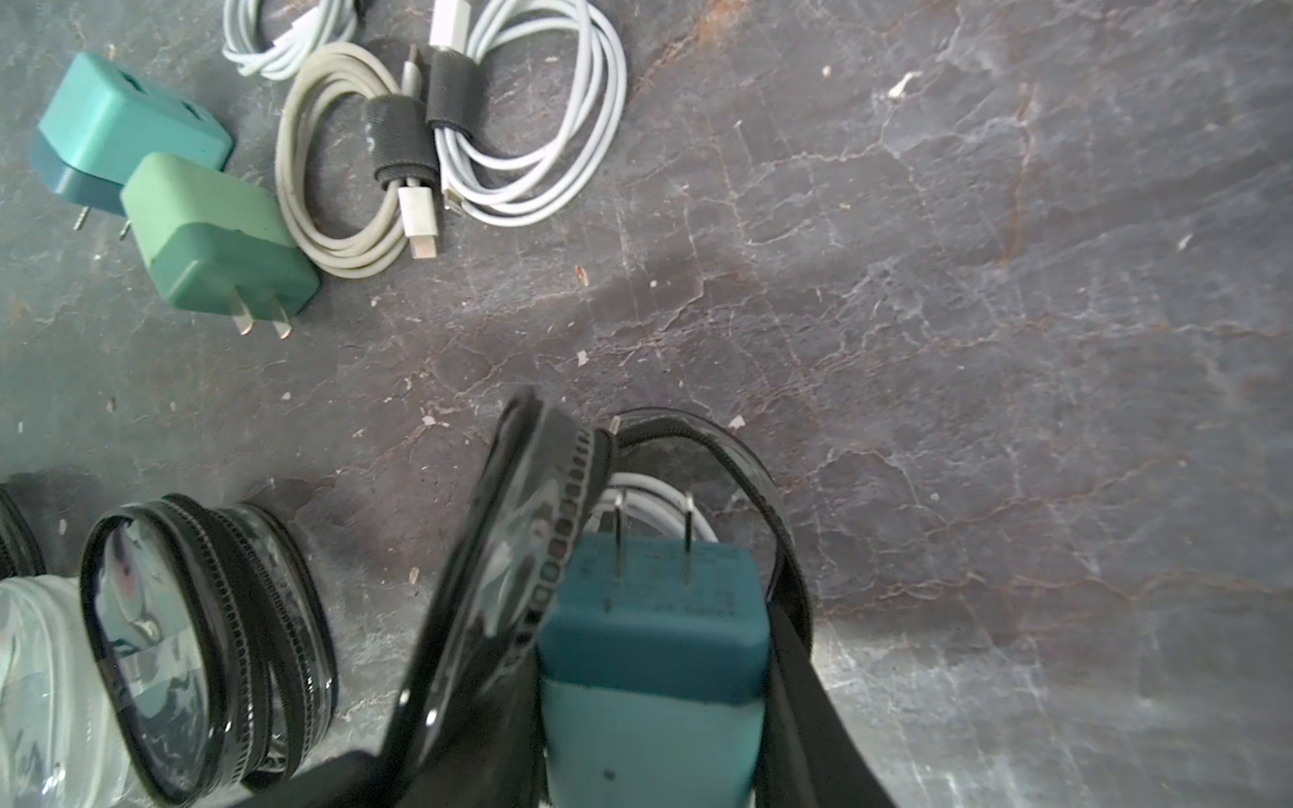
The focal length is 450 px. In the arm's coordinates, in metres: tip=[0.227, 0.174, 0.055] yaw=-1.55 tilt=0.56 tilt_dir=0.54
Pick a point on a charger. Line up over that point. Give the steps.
Charger: pixel (652, 629)
Where the gripper would land: (638, 649)
Offset right in the image ≈ 0.008 m
Offset up in the image ≈ 0.013 m
Image right, in the arm's axes = (cos(yaw), sin(yaw)) = (cos(-1.55), sin(-1.55)) = (0.021, -1.000)
Image up, in the arm's axes = (-sin(yaw), cos(yaw)) = (1.000, 0.021)
Move = offset right · image right + offset up · image up = 0.008 · (0.021, -1.000) + 0.013 · (1.000, 0.021) = (0.013, -0.008) m
Goal = tip + move = (0.227, 0.174) + (0.013, -0.008) = (0.240, 0.166) m
Distance to move = √(0.013² + (-0.008)²) = 0.015 m
Already lined up (within 0.02 m)? 0.015 < 0.02, so yes
